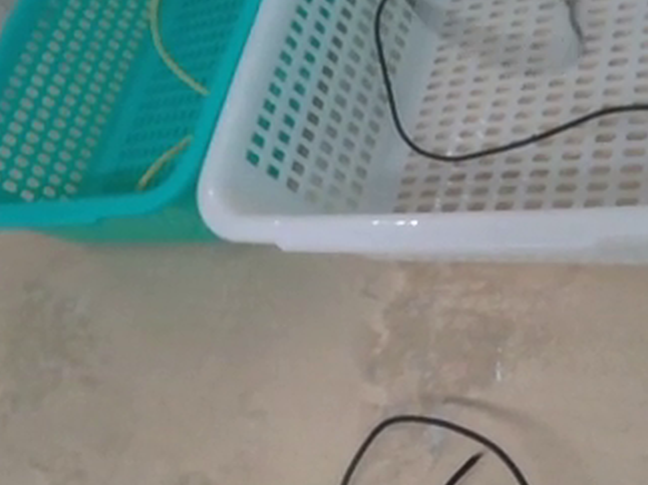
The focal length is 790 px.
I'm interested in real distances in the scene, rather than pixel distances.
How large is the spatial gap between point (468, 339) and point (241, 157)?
0.145 m

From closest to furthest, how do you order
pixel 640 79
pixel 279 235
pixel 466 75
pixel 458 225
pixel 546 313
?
pixel 458 225
pixel 279 235
pixel 546 313
pixel 640 79
pixel 466 75

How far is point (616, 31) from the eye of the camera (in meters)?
0.423

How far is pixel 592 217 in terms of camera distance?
27.0 cm

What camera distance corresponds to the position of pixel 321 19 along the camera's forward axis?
1.478 ft

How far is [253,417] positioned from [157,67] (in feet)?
1.111

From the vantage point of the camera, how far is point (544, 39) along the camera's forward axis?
1.471 feet

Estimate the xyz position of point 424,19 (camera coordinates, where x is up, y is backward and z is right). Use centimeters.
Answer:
(14.1, -50.2, 6.4)

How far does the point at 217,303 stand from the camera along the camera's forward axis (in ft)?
1.650

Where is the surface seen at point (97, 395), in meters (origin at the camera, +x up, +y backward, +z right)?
(-0.102, -0.525, -0.149)

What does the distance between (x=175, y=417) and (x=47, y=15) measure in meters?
0.338

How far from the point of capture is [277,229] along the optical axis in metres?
0.346

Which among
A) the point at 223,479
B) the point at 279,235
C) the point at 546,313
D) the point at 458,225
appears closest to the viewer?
the point at 458,225

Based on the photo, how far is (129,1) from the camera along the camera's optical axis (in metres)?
0.674

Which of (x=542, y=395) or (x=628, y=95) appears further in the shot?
(x=628, y=95)

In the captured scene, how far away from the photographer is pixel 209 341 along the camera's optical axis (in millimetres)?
492

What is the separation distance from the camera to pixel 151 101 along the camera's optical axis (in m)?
0.644

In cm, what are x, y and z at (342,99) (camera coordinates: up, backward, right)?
(8.1, -45.3, 1.1)

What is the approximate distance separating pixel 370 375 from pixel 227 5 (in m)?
0.365

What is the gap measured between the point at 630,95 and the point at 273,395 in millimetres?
250

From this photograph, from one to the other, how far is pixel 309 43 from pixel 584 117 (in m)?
0.154

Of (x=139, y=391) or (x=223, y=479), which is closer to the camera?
(x=223, y=479)
